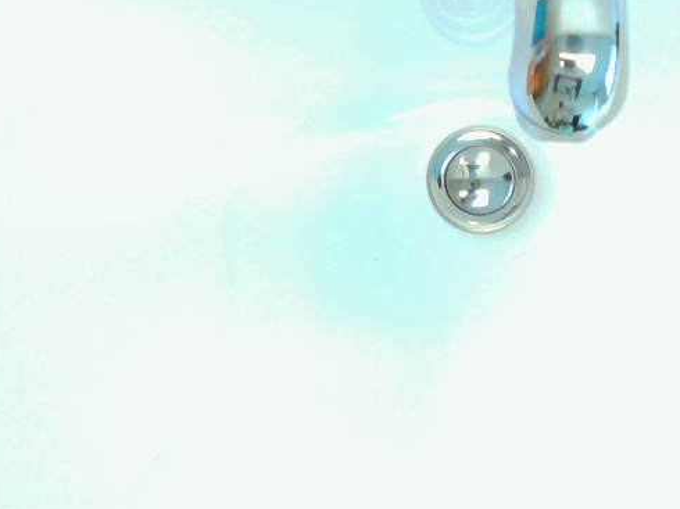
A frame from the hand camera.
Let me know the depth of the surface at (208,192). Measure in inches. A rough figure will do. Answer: 17 inches from the camera.
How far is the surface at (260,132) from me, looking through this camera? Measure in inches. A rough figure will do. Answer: It's roughly 17 inches from the lens.
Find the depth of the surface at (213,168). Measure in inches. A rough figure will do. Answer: Looks like 17 inches.
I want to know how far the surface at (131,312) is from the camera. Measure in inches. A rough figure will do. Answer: Maybe 17 inches.
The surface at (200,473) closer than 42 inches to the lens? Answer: Yes
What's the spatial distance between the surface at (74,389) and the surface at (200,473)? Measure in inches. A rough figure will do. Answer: The distance is about 3 inches.
